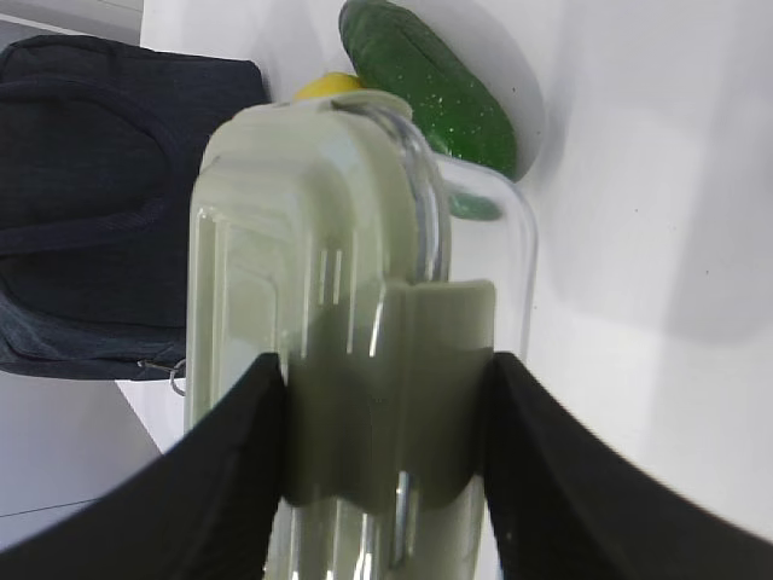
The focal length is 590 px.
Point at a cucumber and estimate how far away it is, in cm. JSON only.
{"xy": [401, 59], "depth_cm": 29.7}
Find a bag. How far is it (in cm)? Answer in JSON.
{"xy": [109, 121], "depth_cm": 39.1}
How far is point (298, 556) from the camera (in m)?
0.114
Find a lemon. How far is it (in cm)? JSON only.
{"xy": [333, 83], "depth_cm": 34.7}
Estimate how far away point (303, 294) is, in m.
0.111
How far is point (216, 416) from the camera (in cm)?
9.1
